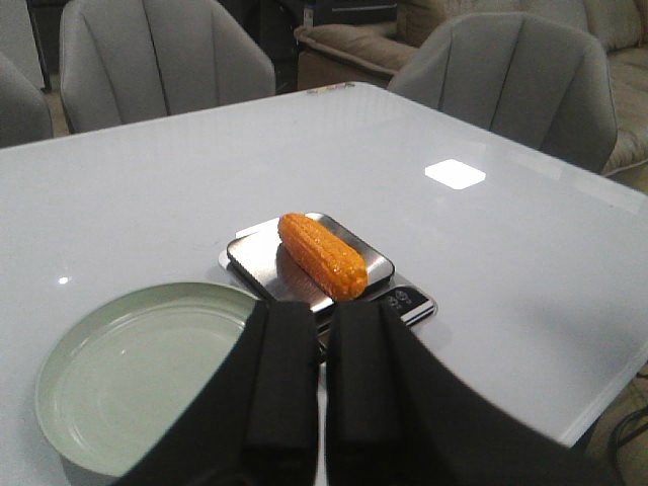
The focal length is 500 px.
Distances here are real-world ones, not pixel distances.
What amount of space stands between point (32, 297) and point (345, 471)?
517mm

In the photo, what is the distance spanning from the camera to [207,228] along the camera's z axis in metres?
0.62

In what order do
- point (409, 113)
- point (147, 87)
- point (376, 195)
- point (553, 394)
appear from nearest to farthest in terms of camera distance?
point (553, 394)
point (376, 195)
point (409, 113)
point (147, 87)

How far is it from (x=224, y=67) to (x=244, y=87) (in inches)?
2.67

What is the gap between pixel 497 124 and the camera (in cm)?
120.6

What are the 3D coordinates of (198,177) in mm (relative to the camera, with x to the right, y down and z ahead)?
(-186, -64, 736)

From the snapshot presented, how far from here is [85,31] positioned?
105.1 cm

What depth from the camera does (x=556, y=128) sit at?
43.70 inches

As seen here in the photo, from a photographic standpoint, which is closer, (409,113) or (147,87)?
(409,113)

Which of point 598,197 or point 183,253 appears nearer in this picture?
point 183,253

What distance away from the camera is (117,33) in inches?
43.59

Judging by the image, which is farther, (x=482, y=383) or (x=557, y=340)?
(x=557, y=340)

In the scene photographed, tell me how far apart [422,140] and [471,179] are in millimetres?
155

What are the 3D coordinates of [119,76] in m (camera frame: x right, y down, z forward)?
(-0.458, -0.323, 1.119)

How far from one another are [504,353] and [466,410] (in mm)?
445

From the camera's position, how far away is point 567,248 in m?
0.64

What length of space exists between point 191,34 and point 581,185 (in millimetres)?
912

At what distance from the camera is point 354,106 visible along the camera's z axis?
1038 mm

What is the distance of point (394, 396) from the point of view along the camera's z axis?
3.28 inches

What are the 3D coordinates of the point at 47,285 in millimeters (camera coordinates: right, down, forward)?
(-287, 67, 518)

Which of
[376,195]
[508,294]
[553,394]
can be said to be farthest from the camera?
[376,195]

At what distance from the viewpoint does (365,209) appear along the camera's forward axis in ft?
2.26

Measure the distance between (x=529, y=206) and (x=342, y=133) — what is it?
35.4 cm
